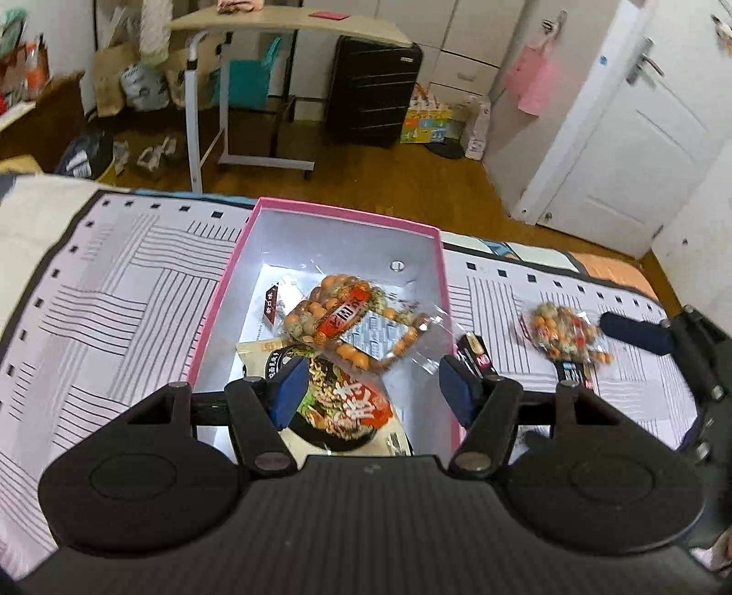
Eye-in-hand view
farther item, the small dark snack bar at 476,352 vs the black suitcase at 370,87 - the black suitcase
farther item, the noodle packet at 343,407 vs the spot at pixel 625,358 - the spot at pixel 625,358
farther item, the side table at 256,27 vs the spot at pixel 81,338 - the side table at 256,27
farther item, the spot at pixel 513,90 vs the spot at pixel 127,94 - the spot at pixel 513,90
farther item, the pink box at 238,256 vs the spot at pixel 217,99 - the spot at pixel 217,99
farther item, the spot at pixel 235,345 vs the spot at pixel 298,165 - the spot at pixel 298,165
